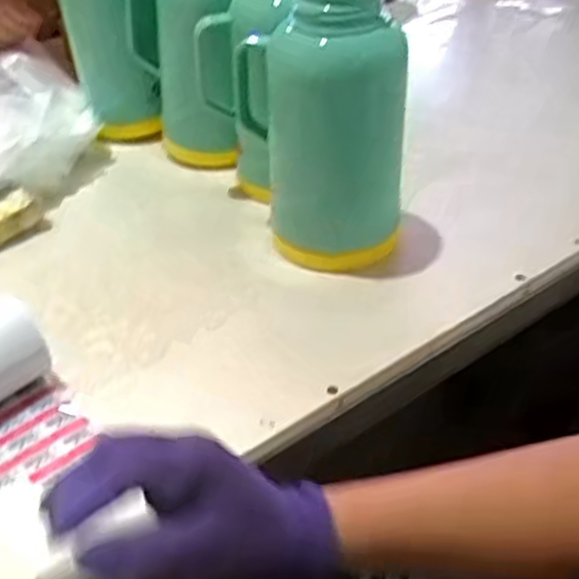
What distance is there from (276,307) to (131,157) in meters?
0.331

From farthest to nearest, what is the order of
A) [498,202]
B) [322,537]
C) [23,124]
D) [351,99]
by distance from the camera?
[498,202], [23,124], [351,99], [322,537]

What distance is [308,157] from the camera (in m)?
0.712

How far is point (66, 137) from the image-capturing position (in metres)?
0.870

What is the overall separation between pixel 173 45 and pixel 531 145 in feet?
1.898

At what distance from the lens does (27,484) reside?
0.540 meters

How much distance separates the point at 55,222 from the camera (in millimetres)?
822

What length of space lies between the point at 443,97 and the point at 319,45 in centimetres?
48.5

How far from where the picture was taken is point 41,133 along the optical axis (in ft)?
2.773

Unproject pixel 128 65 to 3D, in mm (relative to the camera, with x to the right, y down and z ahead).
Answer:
(-190, -264, 878)

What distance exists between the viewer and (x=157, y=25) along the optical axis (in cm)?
83.8

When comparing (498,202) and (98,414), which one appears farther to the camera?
(498,202)

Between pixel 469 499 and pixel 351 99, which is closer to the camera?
pixel 469 499

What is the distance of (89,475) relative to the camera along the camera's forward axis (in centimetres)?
36.9

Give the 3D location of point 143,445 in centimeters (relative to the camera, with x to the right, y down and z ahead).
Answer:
(-7.7, 8.2, 38.4)

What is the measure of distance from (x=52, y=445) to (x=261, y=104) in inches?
15.10

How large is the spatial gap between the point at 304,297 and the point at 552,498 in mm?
341

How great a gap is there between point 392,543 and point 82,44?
725 mm

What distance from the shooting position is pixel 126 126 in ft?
3.048

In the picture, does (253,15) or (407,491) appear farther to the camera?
(253,15)

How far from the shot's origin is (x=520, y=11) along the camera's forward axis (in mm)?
1258

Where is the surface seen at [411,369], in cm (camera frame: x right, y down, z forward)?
(10.7, 7.2, 67.1)

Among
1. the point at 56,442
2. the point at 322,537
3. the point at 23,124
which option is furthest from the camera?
the point at 23,124
